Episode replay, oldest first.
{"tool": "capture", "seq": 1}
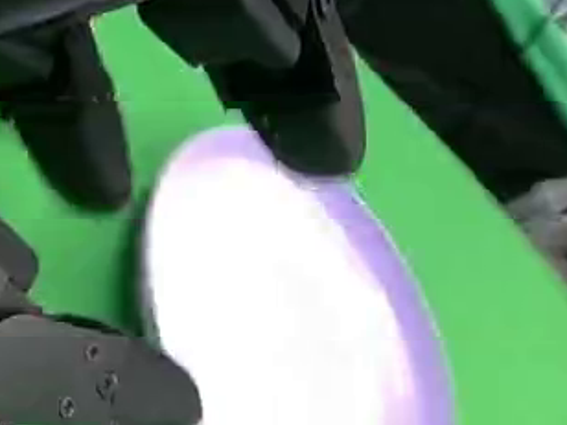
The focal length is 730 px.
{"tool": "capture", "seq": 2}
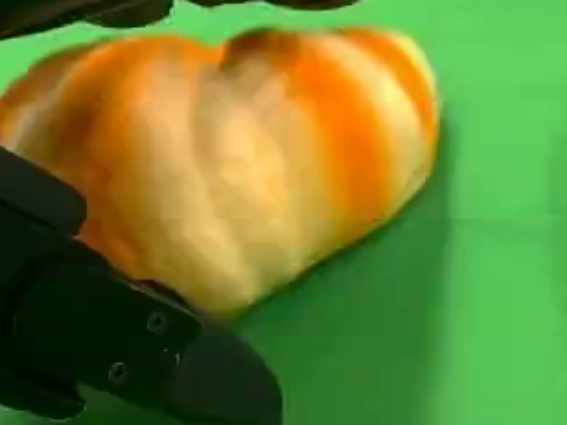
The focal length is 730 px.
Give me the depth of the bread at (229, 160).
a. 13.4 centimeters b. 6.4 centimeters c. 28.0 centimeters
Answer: a
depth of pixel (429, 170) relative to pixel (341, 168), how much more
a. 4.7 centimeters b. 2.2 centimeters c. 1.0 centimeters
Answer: b
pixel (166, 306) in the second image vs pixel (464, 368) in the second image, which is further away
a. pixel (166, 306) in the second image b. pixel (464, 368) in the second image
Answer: b
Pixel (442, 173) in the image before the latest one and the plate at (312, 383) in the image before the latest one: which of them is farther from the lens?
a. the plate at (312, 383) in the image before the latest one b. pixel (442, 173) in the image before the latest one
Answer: b
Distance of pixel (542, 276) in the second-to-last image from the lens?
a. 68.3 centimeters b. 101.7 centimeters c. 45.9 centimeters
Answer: a
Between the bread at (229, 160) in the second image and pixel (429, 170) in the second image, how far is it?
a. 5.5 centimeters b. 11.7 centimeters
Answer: a
